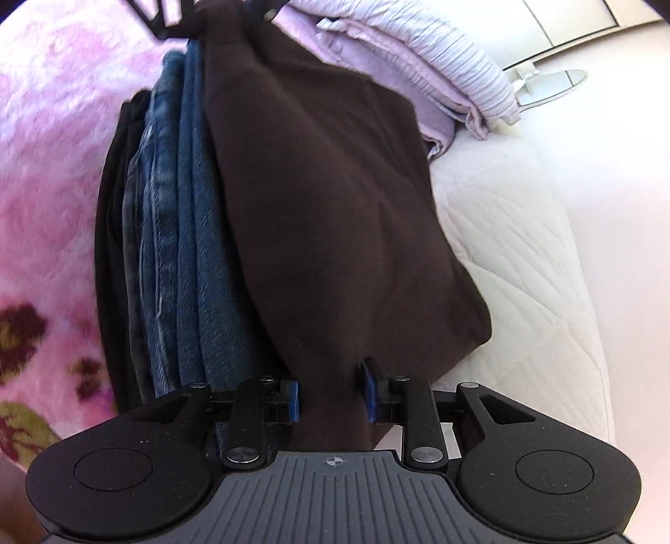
The estimated distance from the surface at [318, 283] to the surface at [372, 55] is 800mm.
Seen from the camera, the surface at [547, 359] lies further off than the surface at [318, 283] by about 181mm.
The depth of the surface at [372, 55] is 627mm.
Ranking the surface at [429, 516] and the surface at [459, 193] by depth, the farther comes out as the surface at [459, 193].
Between the surface at [281, 284] and the surface at [529, 422], the one more in the foreground is the surface at [529, 422].
